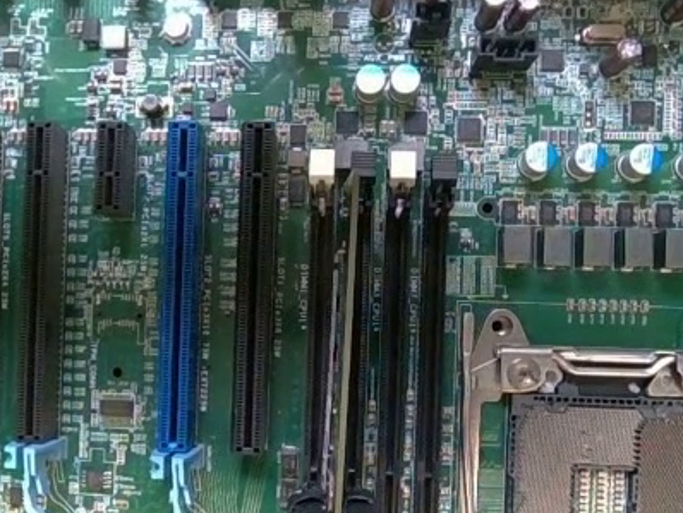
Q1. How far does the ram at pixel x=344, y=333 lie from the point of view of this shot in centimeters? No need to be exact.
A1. ~18 cm

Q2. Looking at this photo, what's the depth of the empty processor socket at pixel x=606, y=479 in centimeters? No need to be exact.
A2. ~18 cm

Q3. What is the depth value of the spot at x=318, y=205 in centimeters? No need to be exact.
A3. ~18 cm

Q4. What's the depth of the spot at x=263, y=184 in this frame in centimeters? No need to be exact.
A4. ~19 cm

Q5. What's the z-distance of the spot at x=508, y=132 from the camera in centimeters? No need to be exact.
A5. ~19 cm

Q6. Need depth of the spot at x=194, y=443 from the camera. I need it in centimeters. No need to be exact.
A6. ~18 cm

